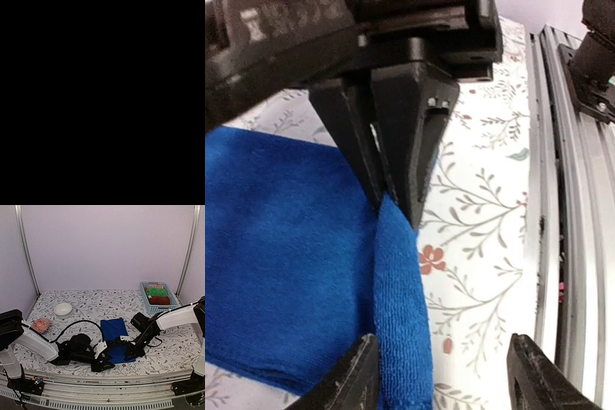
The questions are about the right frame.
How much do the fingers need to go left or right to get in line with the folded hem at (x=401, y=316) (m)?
left by 0.016
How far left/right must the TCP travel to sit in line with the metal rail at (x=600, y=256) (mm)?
right by 114
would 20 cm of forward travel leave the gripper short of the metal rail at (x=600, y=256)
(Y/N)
N
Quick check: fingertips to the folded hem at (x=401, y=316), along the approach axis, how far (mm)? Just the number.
12
